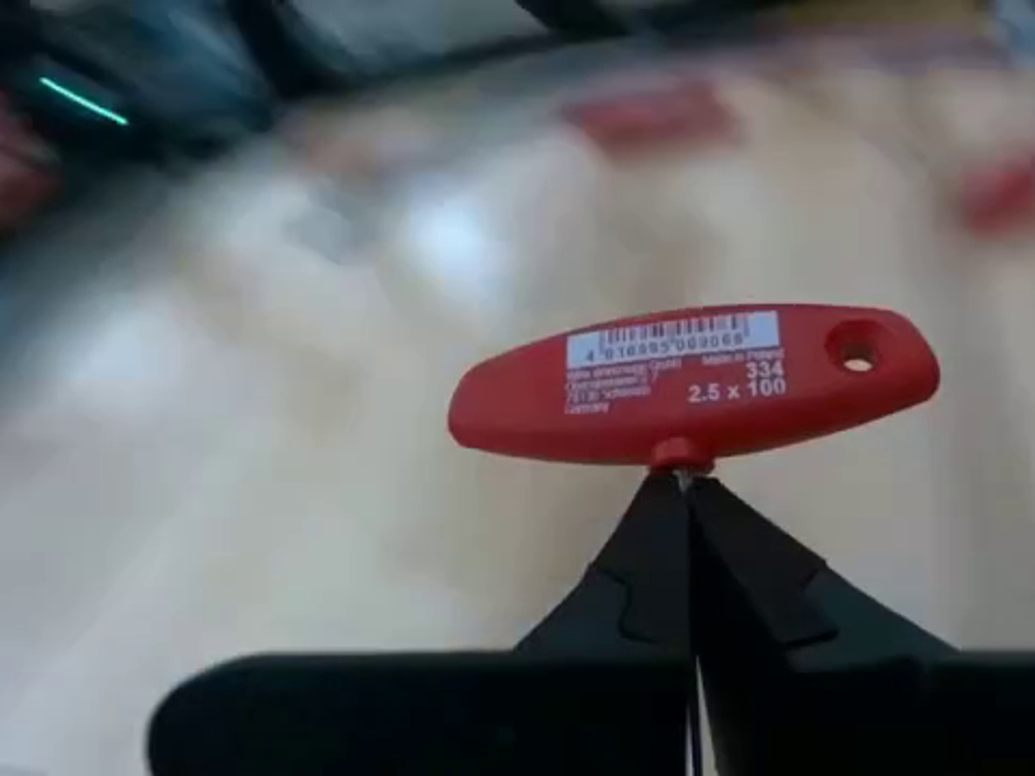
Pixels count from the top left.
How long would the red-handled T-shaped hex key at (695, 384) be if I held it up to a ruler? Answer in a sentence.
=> The longest visible dimension of the red-handled T-shaped hex key at (695, 384) is 7.5 cm.
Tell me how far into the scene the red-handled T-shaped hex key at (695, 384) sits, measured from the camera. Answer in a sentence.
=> In this image, the depth of the red-handled T-shaped hex key at (695, 384) is roughly 10.3 cm.
